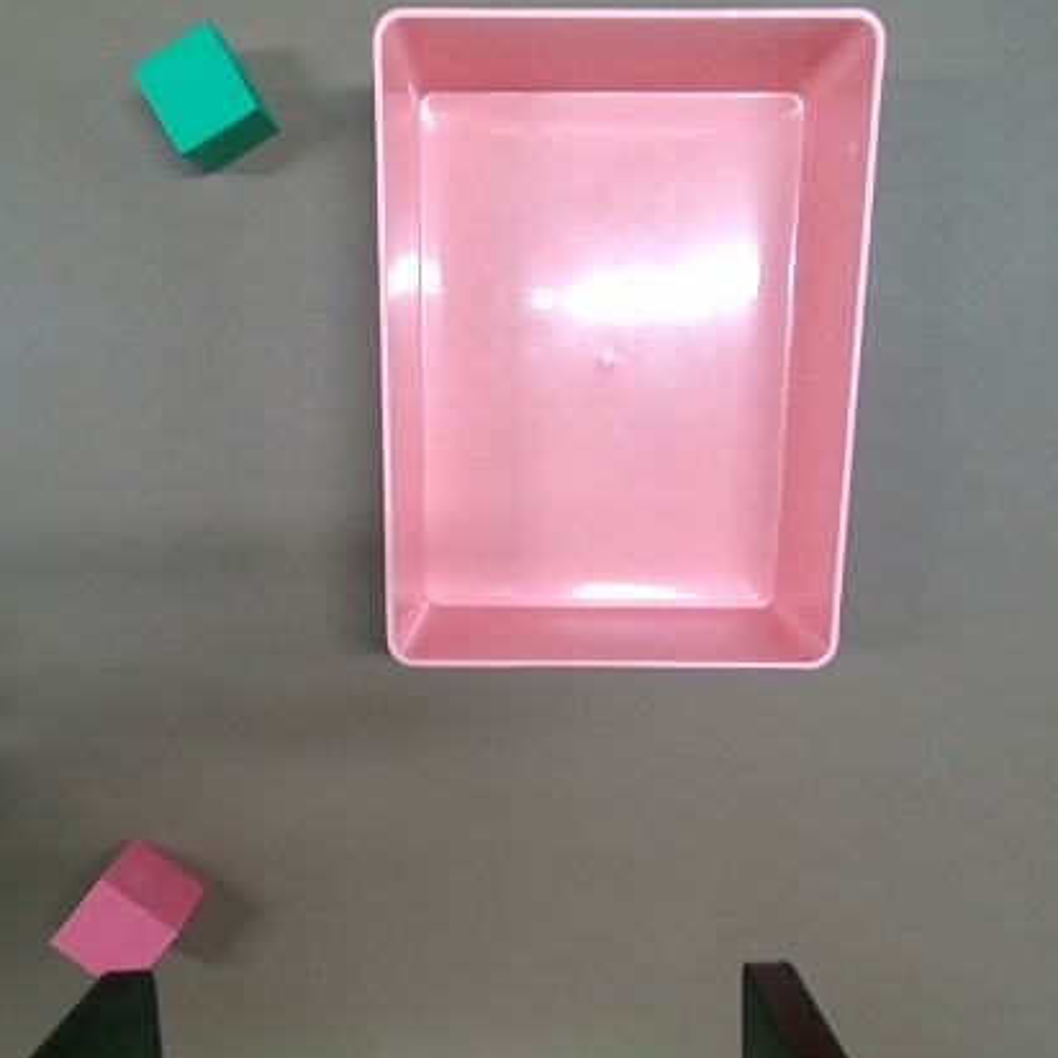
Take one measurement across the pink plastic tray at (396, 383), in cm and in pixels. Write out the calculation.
Physical size ≈ 24.5 cm
Edges: (382, 337), (859, 340)
Size in the image = √((859 - 382)² + (340 - 337)²) = 477 px
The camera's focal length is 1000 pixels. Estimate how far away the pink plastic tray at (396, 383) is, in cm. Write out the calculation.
Depth = focal length × physical size / size in the image = 1000 × 24.5 / 477 = 51.4 cm
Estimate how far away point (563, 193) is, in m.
0.574
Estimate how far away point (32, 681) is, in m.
0.650
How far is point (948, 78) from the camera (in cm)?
55.7
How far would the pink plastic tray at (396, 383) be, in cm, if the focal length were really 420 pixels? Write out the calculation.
Depth = focal length × physical size / size in the image = 420 × 24.5 / 477 = 21.6 cm
